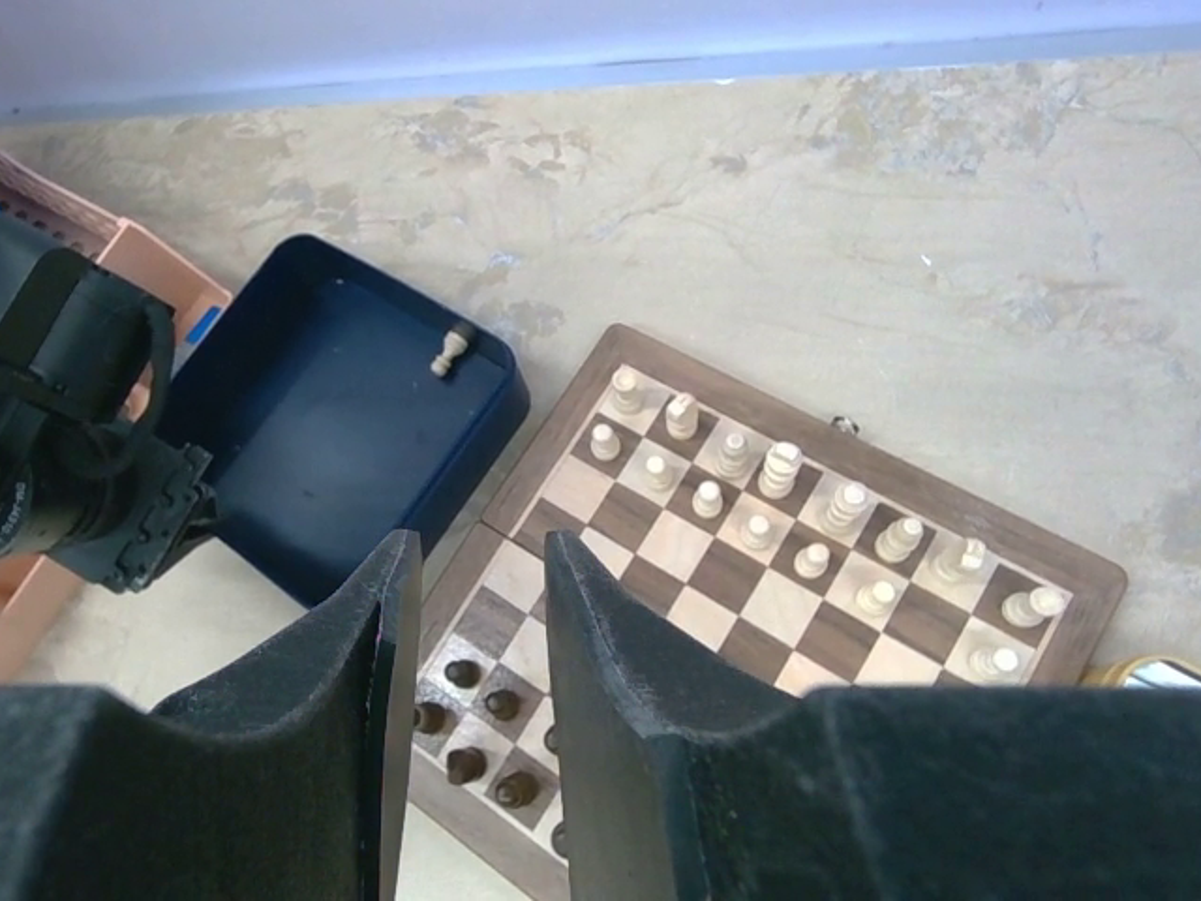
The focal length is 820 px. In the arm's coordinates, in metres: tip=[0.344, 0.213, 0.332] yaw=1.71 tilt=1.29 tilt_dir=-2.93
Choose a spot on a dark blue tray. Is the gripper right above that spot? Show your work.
Dark blue tray: pixel (355, 442)
Where the gripper would land: (629, 706)
Gap right in the image ≈ -0.161 m
Gap up in the image ≈ 0.165 m
Image right, in the arm's axes = (cos(yaw), sin(yaw)) = (cos(1.71), sin(1.71)) = (-0.139, 0.990)
Image up, in the arm's axes = (-sin(yaw), cos(yaw)) = (-0.990, -0.139)
Move = gap right * image right + gap up * image up = -0.161 * (-0.139, 0.990) + 0.165 * (-0.990, -0.139) = (-0.141, -0.182) m
Goal = tip + move = (0.344, 0.213) + (-0.141, -0.182) = (0.203, 0.031) m
Length of the move = sqrt((-0.141)^2 + (-0.182)^2) = 0.230 m
Lined up (within 0.02 m)? 0.230 >= 0.02, so no
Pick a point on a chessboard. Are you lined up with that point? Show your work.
Chessboard: pixel (742, 530)
Where the gripper would land: (629, 706)
Gap right in the image ≈ 0.066 m
Gap up in the image ≈ 0.083 m
Image right, in the arm's axes = (cos(yaw), sin(yaw)) = (cos(1.71), sin(1.71)) = (-0.139, 0.990)
Image up, in the arm's axes = (-sin(yaw), cos(yaw)) = (-0.990, -0.139)
Move = gap right * image right + gap up * image up = 0.066 * (-0.139, 0.990) + 0.083 * (-0.990, -0.139) = (-0.091, 0.054) m
Goal = tip + move = (0.344, 0.213) + (-0.091, 0.054) = (0.253, 0.267) m
Length of the move = sqrt((-0.091)^2 + 0.054^2) = 0.106 m
Lined up (within 0.02 m)? 0.106 >= 0.02, so no
